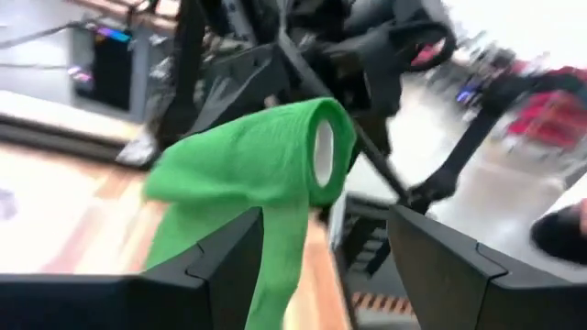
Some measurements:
Approach-axis distance from fingertips to the roll, please. Answer in cm. No need to be exact.
2
The roll — left of the gripper or not?
yes
